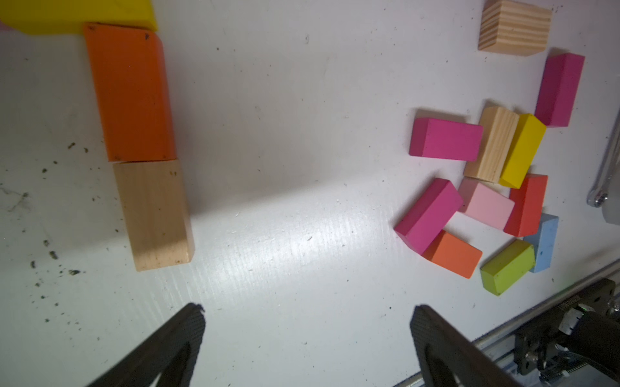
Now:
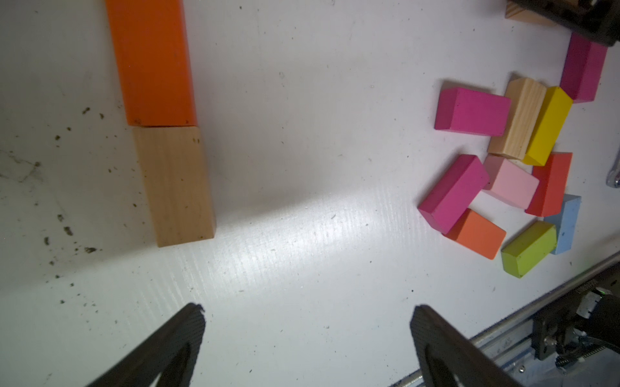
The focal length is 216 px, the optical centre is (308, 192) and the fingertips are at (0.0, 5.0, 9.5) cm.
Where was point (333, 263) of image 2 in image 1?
[310, 282]
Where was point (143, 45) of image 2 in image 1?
[123, 89]
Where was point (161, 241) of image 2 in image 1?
[140, 265]
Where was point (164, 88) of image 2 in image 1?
[143, 127]
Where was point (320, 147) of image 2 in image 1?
[296, 174]
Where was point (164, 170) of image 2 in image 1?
[143, 201]
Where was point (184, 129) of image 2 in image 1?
[162, 163]
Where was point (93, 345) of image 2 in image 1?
[77, 361]
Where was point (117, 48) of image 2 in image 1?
[98, 92]
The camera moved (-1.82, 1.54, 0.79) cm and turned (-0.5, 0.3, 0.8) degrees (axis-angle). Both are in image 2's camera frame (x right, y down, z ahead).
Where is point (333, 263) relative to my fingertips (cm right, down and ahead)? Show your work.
Same point in image 1: (310, 282)
Lens distortion: small
With the camera's turn undone = (310, 282) rotated by (0.5, -0.3, -0.8) degrees = (310, 280)
Shift in x = 310 - 333 = -23 px
Pixels from centre = 310 - 308 = 2 px
Depth = (focal length × move right - pixels from centre × move ahead) / shift = (216 × (-1.82) - 2 × 0.79) / (-23) = (-393.12 - 1.58) / (-23) = -394.7 / (-23) = 17.2 cm
Right of the camera ≈ 1.9 cm
Down from the camera ≈ 5.3 cm
Offset = (right, down, depth) - fingertips = (1.9, 5.3, 17.2) - (0.0, 5.0, 9.5) = (1.9, 0.3, 7.7) cm
Between the fingers? no
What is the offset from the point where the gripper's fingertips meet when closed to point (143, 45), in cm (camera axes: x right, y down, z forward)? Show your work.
Same point in image 1: (123, 89)
Lens distortion: small
With the camera's turn undone = (123, 89) rotated by (0.5, -0.3, -0.8) degrees = (119, 89)
Shift in y = 89 - 45 = 44 px
Pixels from centre = 89 - 192 = -103 px
Depth = (focal length × move down - pixels from centre × move ahead) / shift = (216 × 1.54 - (-103) × 0.79) / 44 = (332.64 - (-81.37)) / 44 = 414.01 / 44 = 9.4 cm
Right of the camera ≈ -7.2 cm
Down from the camera ≈ -6.0 cm
Offset = (right, down, depth) - fingertips = (-7.2, -6.0, 9.4) - (0.0, 5.0, 9.5) = (-7.2, -11.0, -0.1) cm
Between the fingers? no
